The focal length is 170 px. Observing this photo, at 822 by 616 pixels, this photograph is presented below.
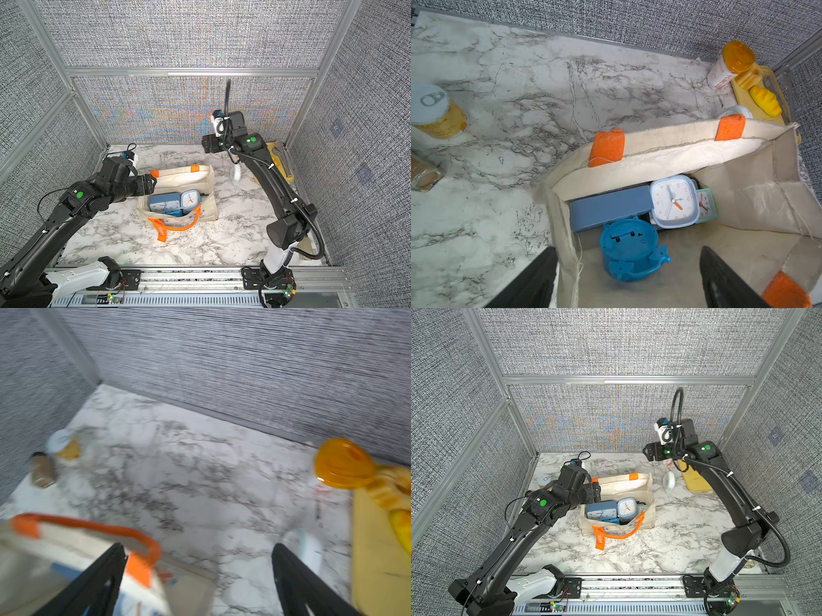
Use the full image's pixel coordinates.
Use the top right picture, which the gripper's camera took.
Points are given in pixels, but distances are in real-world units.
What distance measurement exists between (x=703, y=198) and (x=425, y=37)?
0.690m

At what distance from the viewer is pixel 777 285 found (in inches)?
7.11

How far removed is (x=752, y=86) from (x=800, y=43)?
240mm

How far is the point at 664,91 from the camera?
50.4 cm

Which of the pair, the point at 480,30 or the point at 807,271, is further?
the point at 480,30

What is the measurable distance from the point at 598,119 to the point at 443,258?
371 mm

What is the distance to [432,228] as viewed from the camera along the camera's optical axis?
0.311m

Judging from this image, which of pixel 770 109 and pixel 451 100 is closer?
pixel 451 100

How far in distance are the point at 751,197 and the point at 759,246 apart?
0.066m

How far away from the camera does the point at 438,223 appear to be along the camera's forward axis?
0.314 meters

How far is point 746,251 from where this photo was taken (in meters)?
0.240

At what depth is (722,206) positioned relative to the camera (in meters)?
0.329

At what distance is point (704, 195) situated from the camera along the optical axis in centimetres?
36.0

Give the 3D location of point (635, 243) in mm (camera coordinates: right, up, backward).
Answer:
(33, -143, -291)

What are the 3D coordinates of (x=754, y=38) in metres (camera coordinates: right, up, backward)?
(0.458, 0.361, -0.555)

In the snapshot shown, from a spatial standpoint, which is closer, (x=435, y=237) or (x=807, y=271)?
(x=807, y=271)

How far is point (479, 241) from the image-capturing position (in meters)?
0.318
